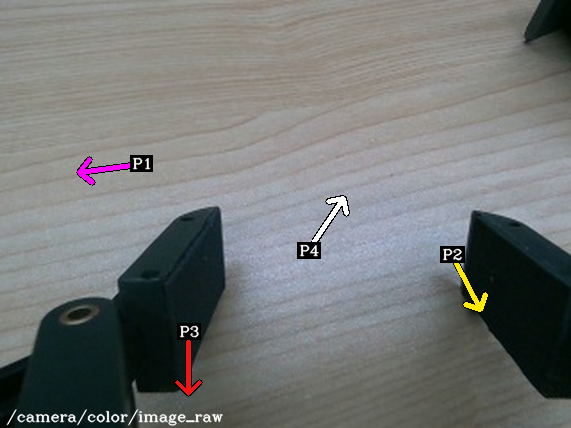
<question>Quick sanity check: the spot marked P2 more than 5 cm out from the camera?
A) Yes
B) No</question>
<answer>A</answer>
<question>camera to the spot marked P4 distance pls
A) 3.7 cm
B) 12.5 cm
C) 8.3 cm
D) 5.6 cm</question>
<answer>B</answer>
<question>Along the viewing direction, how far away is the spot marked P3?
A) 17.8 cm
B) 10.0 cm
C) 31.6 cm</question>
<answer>B</answer>
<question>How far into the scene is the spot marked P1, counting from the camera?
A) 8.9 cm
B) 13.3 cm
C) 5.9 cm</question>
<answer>B</answer>
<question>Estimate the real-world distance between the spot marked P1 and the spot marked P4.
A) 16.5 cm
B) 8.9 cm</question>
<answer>B</answer>
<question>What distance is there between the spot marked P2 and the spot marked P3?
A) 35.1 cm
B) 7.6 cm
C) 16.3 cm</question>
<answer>B</answer>
